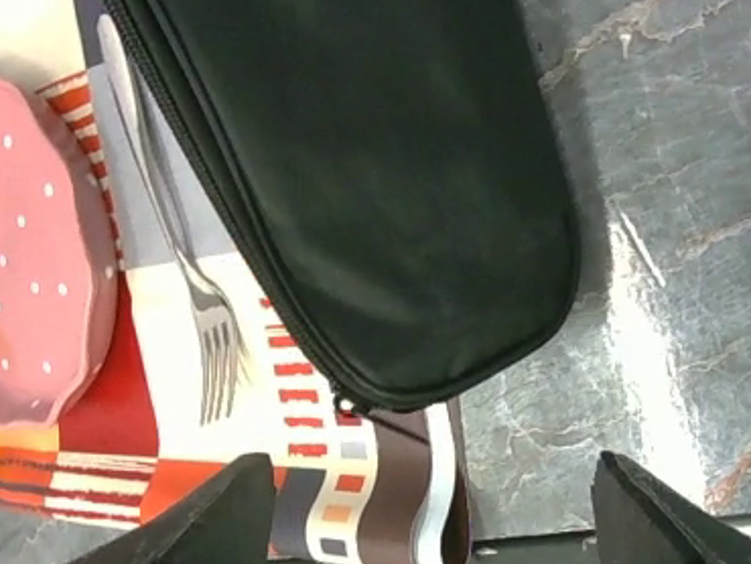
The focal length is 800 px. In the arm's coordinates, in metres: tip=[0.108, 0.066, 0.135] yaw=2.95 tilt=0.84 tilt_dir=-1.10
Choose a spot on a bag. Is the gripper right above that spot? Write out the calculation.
Bag: pixel (319, 21)
Going straight down, the gripper lands at: (665, 345)
Gap right in the picture: about -0.074 m
Gap up in the picture: about 0.093 m
Picture right, in the arm's axes = (cos(yaw), sin(yaw)) = (cos(2.95), sin(2.95)) = (-0.982, 0.190)
Picture up, in the arm's axes = (-sin(yaw), cos(yaw)) = (-0.190, -0.982)
Move = gap right * picture right + gap up * picture up = -0.074 * (-0.982, 0.190) + 0.093 * (-0.190, -0.982) = (0.055, -0.105) m
Goal = tip + move = (0.108, 0.066) + (0.055, -0.105) = (0.163, -0.039) m
Distance to move = sqrt(0.055^2 + (-0.105)^2) = 0.119 m
Lined up (within 0.02 m)? 0.119 >= 0.02, so no
